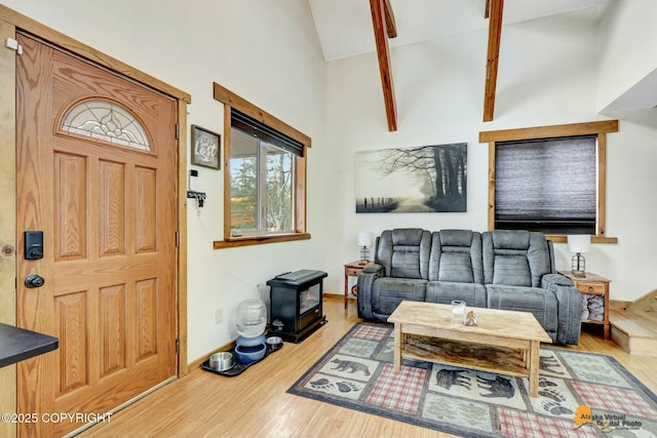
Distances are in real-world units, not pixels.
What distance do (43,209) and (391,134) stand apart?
4142mm

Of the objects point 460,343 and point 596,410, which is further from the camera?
point 460,343

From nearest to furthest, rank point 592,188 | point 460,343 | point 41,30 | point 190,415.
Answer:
point 41,30
point 190,415
point 460,343
point 592,188

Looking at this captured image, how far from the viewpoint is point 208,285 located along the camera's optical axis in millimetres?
2723

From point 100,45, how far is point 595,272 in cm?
525

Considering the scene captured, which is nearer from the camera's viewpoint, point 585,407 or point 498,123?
point 585,407

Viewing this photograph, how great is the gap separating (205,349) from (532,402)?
2478mm

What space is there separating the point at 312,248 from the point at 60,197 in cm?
325

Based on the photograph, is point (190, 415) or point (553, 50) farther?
point (553, 50)

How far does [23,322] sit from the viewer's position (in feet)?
5.14

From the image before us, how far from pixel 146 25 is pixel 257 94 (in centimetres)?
132

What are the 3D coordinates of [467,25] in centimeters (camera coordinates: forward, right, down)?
(433, 191, -266)

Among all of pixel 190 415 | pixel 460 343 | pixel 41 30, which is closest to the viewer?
pixel 41 30

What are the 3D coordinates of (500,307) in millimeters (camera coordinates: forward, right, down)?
(3234, 1760, 904)

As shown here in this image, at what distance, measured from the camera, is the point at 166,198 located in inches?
92.0

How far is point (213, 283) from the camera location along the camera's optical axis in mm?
2764

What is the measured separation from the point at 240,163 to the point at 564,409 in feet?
11.0

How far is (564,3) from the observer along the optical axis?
390 cm

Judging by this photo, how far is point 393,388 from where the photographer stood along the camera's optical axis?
2.30 metres

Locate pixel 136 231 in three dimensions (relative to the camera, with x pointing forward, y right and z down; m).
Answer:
(2.13, -1.30, 0.08)

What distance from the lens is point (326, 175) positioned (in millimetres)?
5113

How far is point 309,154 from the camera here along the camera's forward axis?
15.2ft

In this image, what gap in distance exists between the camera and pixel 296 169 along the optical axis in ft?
14.7
